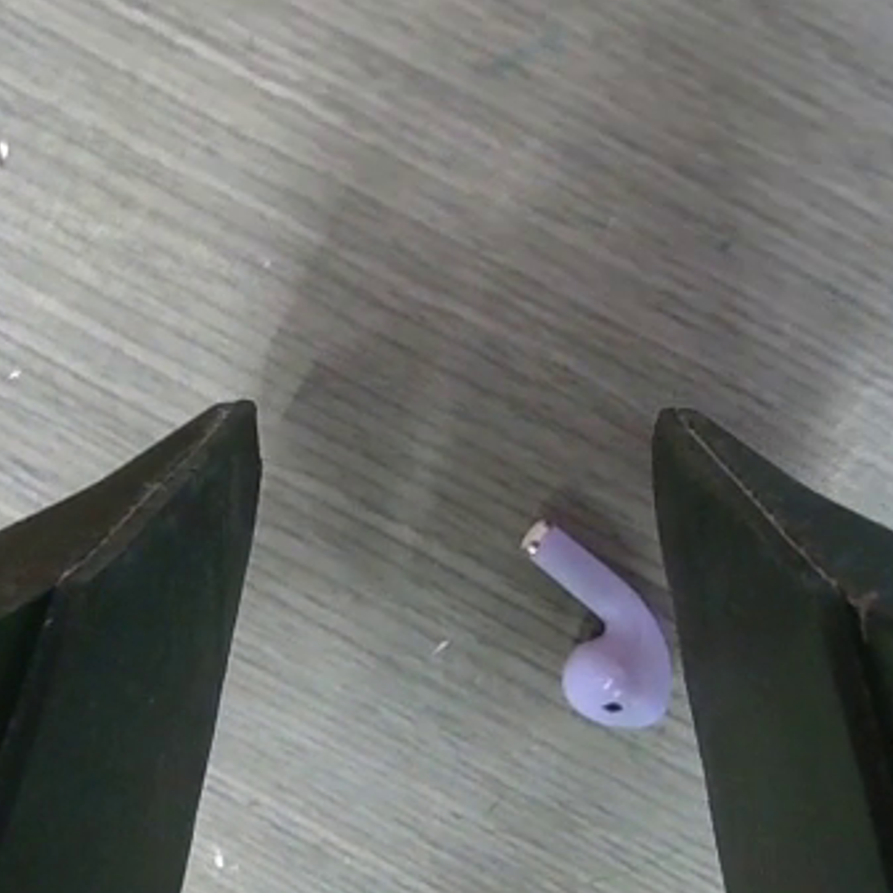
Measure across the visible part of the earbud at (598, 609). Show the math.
True size ≈ 2.7 cm
Opposite edges: (579, 543), (633, 727)
Size in pixels = √((633 - 579)² + (727 - 543)²) = 192 px
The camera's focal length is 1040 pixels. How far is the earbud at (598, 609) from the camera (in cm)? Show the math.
Distance from the camera = focal length · true size / size in pixels = 1040 · 2.7 / 192 = 14.6 cm
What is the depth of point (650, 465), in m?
0.15
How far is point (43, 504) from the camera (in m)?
0.17
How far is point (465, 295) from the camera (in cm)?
15.4
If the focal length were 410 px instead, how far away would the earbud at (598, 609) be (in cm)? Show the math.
Distance from the camera = focal length · true size / size in pixels = 410 · 2.7 / 192 = 5.8 cm
